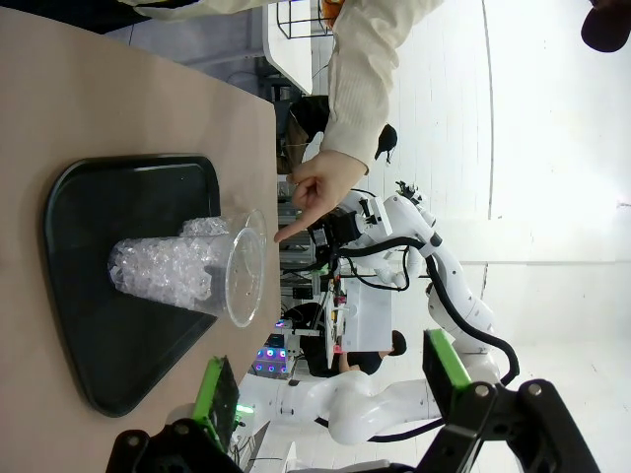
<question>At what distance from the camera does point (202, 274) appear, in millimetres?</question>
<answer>294mm.</answer>
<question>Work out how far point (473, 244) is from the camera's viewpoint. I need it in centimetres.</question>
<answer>407.1cm.</answer>
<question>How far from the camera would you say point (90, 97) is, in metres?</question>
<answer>0.265m.</answer>
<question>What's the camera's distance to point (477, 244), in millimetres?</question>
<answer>4063mm.</answer>
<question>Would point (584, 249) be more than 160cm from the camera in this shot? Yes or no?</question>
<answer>Yes.</answer>
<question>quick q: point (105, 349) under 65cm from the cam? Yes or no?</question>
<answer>Yes.</answer>
